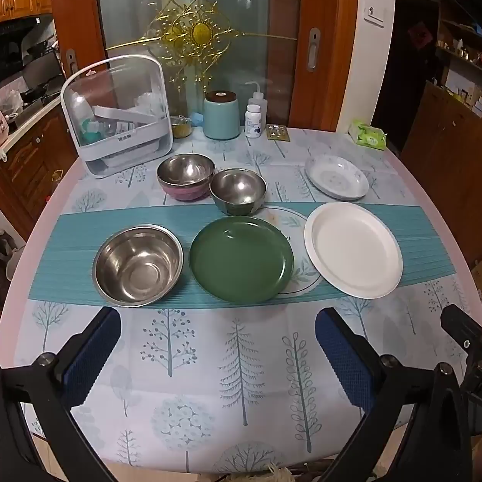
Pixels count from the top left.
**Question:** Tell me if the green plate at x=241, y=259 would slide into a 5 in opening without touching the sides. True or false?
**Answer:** False.

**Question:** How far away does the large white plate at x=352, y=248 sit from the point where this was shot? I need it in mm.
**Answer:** ~409 mm.

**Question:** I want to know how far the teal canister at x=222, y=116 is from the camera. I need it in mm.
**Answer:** ~593 mm.

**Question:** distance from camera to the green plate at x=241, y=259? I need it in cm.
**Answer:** ~40.2 cm.

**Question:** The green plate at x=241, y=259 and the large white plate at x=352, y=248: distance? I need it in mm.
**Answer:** ~225 mm.

